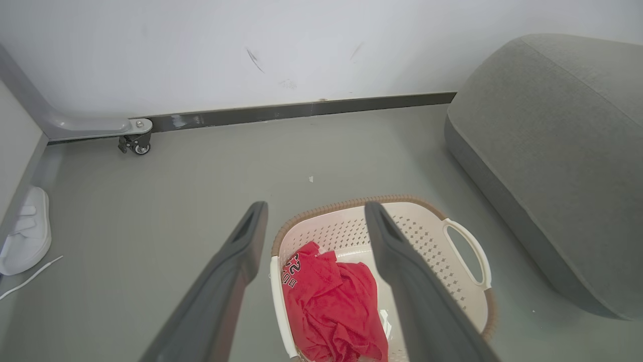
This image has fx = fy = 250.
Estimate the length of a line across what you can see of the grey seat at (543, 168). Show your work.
Physical size ≈ 48.7 cm
Opposite edges: (543, 34), (543, 274)
Size in pixels = 274 - 34 = 240 px
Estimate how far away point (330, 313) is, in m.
0.365
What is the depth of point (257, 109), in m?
0.671
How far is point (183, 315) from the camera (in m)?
0.058
